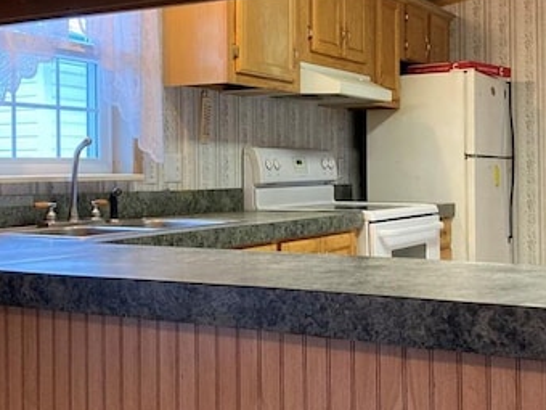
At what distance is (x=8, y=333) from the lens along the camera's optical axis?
1.36 m

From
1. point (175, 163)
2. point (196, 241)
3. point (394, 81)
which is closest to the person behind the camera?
point (196, 241)

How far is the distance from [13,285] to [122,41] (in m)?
1.59

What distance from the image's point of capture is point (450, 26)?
508 centimetres

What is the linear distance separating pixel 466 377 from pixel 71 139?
2.16 m

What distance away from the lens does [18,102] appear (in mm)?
2642

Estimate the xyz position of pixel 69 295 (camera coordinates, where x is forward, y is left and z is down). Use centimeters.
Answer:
(124, 31, 14)

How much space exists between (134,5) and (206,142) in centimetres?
163

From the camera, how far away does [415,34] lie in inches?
178

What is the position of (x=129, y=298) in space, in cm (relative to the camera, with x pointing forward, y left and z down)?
(118, 21, 14)

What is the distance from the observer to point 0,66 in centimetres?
223

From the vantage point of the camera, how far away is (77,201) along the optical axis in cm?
264

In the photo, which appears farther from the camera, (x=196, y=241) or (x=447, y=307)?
(x=196, y=241)

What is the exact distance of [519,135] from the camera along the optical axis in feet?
15.9

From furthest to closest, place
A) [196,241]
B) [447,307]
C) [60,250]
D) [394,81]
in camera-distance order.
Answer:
[394,81]
[196,241]
[60,250]
[447,307]

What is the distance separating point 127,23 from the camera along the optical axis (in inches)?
107

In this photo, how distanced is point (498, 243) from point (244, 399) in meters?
3.62

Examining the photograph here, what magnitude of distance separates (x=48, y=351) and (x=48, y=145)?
155cm

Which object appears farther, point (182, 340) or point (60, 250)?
point (60, 250)

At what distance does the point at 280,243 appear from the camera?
8.90 ft

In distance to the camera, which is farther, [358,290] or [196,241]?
[196,241]

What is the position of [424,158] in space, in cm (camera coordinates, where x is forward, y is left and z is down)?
(426, -81, -25)

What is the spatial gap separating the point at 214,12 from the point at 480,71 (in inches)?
76.0
